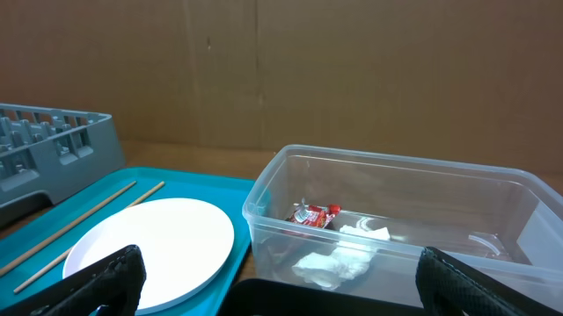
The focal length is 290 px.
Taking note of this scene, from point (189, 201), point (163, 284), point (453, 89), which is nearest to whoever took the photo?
point (163, 284)

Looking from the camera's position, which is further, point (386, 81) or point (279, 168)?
point (386, 81)

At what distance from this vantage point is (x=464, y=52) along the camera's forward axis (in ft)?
1.611

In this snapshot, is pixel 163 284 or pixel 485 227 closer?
pixel 163 284

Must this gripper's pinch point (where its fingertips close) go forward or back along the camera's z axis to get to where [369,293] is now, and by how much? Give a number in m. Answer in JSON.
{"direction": "forward", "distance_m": 0.168}

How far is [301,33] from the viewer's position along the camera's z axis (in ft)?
1.738

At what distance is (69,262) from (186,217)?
13.7 centimetres

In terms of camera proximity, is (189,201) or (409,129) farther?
(409,129)

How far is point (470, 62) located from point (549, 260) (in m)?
0.347

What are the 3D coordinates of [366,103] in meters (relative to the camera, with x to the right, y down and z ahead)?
(0.172, -0.106, 0.562)

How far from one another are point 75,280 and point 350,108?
554mm

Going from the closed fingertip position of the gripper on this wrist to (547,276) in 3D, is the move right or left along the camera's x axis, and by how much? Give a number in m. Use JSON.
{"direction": "right", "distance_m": 0.194}

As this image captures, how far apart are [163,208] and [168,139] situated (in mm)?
320

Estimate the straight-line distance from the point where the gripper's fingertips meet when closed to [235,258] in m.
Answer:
0.262

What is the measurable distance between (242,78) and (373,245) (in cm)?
45.1

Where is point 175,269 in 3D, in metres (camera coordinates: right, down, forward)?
(-0.116, 0.127, 0.319)

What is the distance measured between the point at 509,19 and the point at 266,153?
19.25 inches

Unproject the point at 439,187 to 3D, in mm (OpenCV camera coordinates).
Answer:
(213, 41, 377)

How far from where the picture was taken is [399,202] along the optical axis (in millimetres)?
400

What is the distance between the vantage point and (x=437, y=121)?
0.550 metres

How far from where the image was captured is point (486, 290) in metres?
0.065

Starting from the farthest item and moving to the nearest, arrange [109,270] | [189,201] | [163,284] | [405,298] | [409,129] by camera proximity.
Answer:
[409,129] > [189,201] > [163,284] > [405,298] > [109,270]

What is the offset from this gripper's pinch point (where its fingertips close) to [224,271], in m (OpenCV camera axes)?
(-0.060, 0.094, 0.223)

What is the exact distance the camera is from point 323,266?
27.1 centimetres

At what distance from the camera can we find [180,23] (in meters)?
0.564

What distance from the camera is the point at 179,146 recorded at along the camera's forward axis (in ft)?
2.220

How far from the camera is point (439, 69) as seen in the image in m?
0.511
